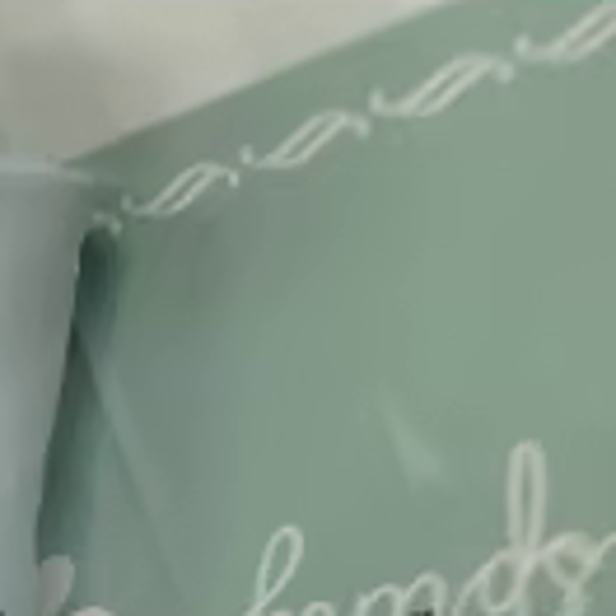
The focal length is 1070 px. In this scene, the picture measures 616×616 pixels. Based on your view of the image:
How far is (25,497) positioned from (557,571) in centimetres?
15.8

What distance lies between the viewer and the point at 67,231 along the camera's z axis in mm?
315

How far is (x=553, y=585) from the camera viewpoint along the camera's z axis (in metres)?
0.289

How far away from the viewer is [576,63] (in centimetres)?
29.0

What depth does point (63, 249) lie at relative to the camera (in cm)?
31.5

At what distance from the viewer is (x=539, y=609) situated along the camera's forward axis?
0.290 meters

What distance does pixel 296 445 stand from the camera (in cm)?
30.8

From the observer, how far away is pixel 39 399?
12.54 inches

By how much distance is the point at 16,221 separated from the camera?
313 millimetres

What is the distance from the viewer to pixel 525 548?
29.1cm

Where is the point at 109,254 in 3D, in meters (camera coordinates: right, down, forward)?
(-0.059, -0.016, 0.320)

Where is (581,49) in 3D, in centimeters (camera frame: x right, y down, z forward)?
(6.8, -6.4, 28.9)

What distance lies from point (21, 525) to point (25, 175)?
107 mm

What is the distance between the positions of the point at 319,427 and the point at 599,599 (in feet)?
0.290

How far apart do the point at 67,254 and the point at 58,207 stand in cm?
1.4

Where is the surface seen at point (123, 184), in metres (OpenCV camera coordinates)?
(-0.054, -0.037, 0.318)
